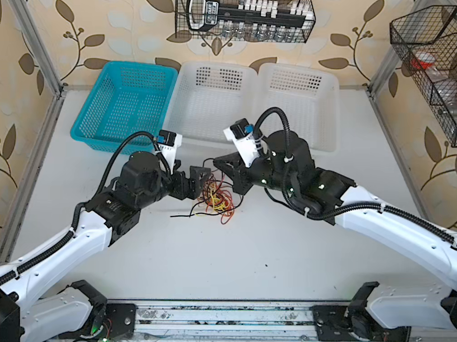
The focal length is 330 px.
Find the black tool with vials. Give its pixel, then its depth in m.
(256, 18), 0.838 m
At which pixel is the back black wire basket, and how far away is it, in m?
(214, 2), 0.831 m
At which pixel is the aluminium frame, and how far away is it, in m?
(23, 6), 0.998 m
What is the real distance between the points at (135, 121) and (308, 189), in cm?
68.4
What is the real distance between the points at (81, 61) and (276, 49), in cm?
68.5
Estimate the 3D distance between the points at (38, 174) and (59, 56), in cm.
42.1
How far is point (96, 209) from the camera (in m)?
0.592
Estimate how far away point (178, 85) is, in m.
1.102
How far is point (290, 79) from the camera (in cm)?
115.7
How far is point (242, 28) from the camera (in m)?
0.897
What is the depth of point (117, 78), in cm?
117.7
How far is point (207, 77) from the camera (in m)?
1.190
